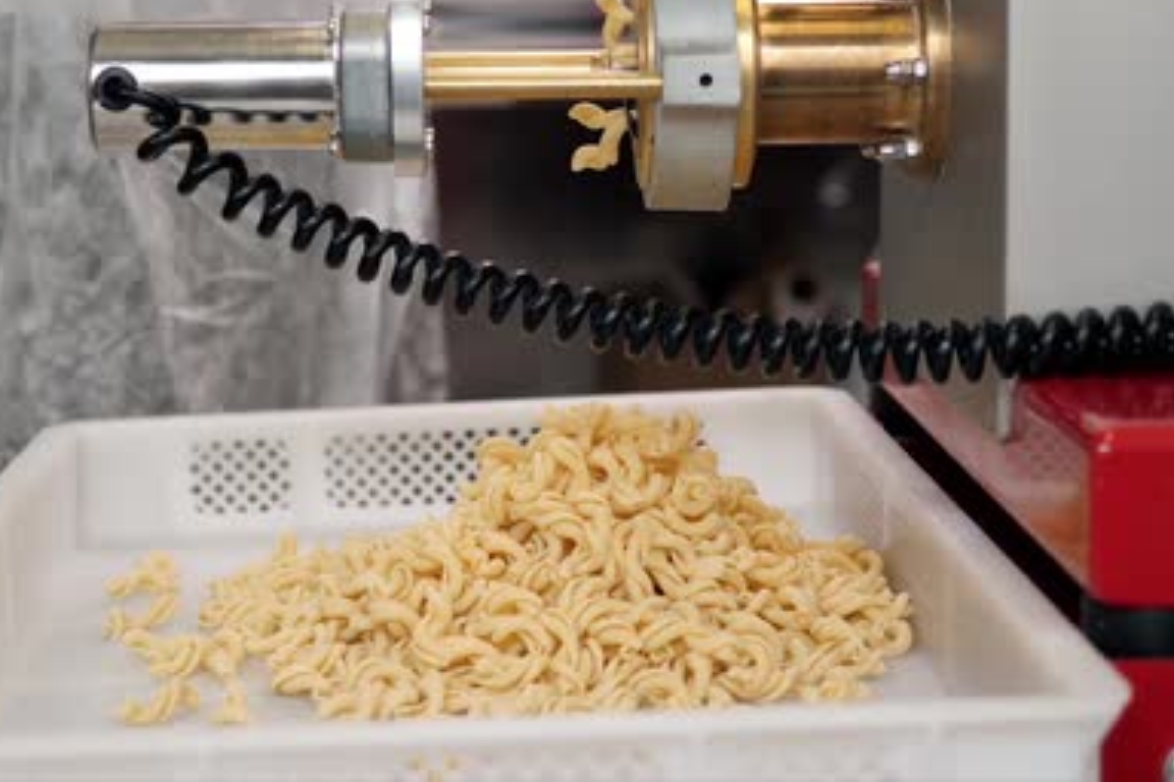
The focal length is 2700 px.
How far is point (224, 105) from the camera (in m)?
1.414
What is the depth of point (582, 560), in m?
1.461
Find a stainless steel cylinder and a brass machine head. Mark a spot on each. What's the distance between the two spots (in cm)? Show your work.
Stainless steel cylinder: at (224, 80), depth ≈ 141.0 cm
Brass machine head: at (658, 74), depth ≈ 141.2 cm
Gap across the image ≈ 22.7 cm
Depth gap = 141.2 - 141.0 = 0.2 cm
Total distance = √(gap across the image² + depth gap²) = √(22.7² + 0.2²) = 22.7 cm
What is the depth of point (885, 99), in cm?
149.3
